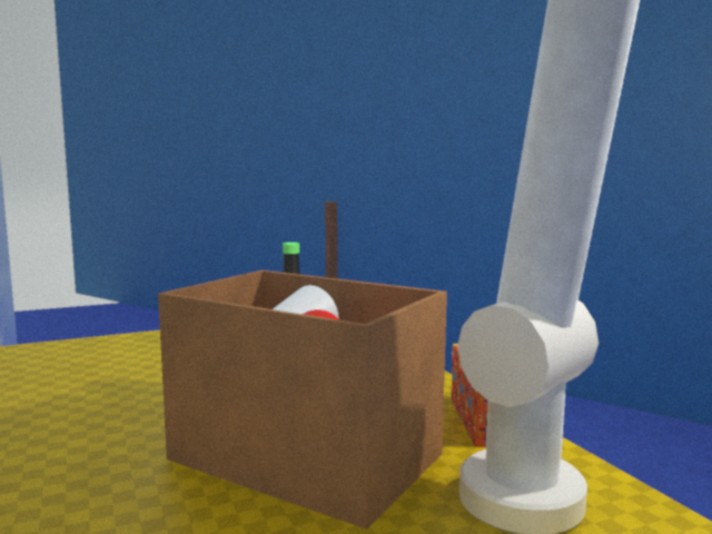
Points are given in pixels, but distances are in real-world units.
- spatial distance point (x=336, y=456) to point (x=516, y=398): 19.8 centimeters
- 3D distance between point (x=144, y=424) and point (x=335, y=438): 39.0 centimeters
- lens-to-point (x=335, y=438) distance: 65.7 centimeters
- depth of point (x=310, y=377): 66.3 centimeters
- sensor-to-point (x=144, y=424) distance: 91.2 centimeters
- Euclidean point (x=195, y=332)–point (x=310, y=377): 17.1 centimeters
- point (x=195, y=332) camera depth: 74.4 centimeters
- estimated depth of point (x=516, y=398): 62.8 centimeters
